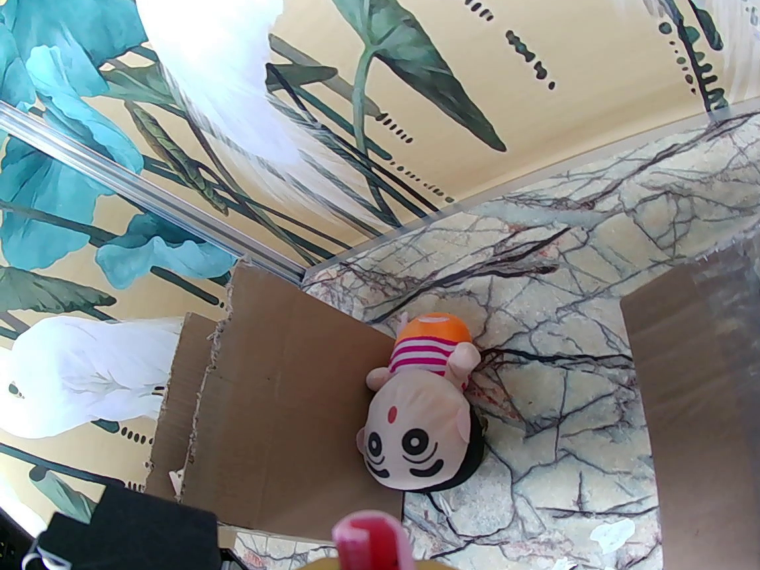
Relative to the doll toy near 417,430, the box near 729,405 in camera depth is closer.
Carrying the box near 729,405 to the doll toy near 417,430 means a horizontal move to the left in the frame.
